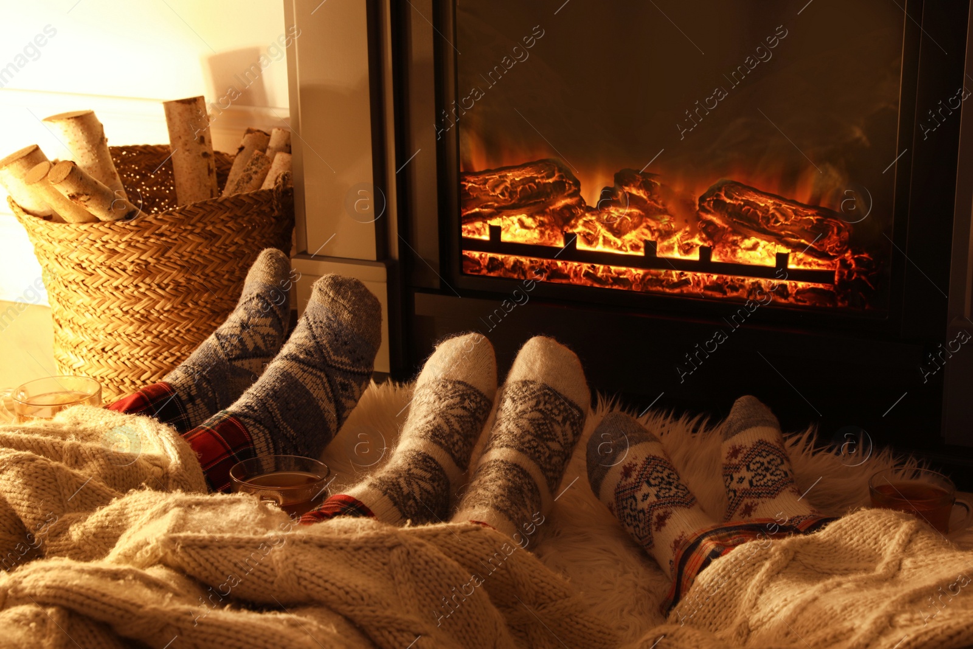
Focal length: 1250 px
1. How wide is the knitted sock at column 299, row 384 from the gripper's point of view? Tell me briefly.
Just about 0.10 m.
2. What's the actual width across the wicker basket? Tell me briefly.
0.38 m wide.
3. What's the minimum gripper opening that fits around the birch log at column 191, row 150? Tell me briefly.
roughly 0.06 m
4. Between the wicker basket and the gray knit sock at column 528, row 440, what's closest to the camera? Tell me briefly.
Going with the gray knit sock.
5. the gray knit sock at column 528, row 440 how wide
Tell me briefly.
Maybe 0.08 m.
